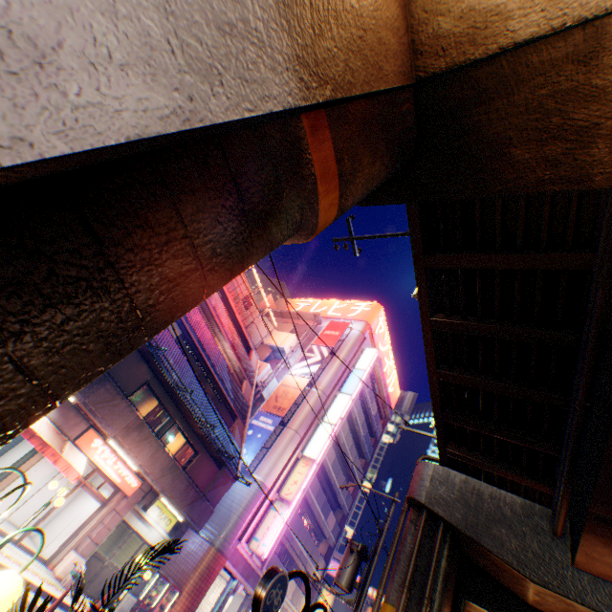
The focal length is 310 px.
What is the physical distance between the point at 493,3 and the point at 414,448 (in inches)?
3424

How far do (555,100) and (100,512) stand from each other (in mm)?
19445

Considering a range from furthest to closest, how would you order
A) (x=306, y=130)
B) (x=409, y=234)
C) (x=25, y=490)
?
(x=409, y=234)
(x=25, y=490)
(x=306, y=130)

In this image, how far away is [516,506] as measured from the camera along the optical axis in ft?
29.7

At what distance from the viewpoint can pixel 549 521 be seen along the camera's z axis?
8547mm

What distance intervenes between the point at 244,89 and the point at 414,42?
2501 millimetres

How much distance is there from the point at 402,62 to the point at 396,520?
261ft

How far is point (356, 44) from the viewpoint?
197 centimetres

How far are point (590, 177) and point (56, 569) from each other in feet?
64.4

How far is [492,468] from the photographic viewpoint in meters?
9.38

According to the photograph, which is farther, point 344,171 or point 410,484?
point 410,484

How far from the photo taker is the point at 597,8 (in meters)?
2.18

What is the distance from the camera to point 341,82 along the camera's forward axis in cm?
185

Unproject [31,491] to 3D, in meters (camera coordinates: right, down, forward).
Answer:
(-12.51, 8.47, 13.93)

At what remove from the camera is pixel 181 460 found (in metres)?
17.1

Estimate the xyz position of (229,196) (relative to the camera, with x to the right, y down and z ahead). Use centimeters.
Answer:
(-42, -60, 168)

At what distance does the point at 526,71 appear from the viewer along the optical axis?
3070 millimetres

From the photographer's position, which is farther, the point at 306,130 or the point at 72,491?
the point at 72,491

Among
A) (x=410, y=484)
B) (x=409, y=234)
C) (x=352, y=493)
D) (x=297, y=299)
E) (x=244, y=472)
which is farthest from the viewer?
(x=297, y=299)

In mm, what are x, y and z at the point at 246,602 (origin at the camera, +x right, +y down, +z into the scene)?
(-4187, 20801, 21438)

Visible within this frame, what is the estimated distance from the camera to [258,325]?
29.3 meters

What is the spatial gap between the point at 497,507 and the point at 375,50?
11.8 metres

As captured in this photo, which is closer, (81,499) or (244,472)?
(81,499)
